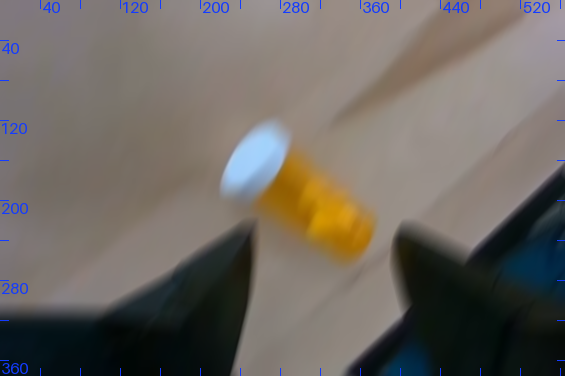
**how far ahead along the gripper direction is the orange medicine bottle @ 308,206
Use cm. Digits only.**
2.6

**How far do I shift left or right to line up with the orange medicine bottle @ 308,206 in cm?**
0.7 to the left

